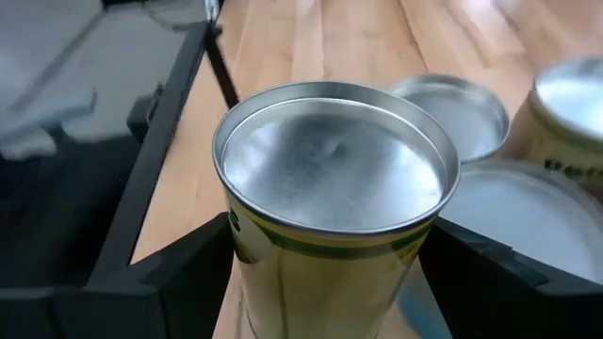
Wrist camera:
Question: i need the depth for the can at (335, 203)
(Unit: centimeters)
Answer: 7.8 cm.

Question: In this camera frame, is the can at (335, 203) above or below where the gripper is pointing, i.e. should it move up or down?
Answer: Up.

